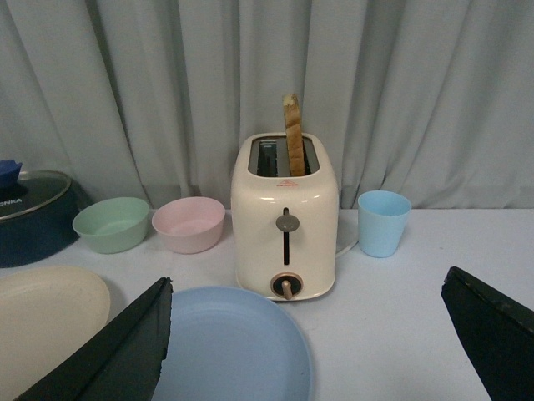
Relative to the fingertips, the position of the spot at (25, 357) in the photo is lower.
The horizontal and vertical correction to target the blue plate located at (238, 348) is 1.6 in left and 10.1 in down.
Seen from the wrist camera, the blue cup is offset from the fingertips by 6.0 in right.
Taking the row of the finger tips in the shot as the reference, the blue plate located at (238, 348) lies below it.
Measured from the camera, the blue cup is 18.7 in away.
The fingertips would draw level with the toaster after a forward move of 9.0 in.
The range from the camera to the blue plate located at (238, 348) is 14.7 in.
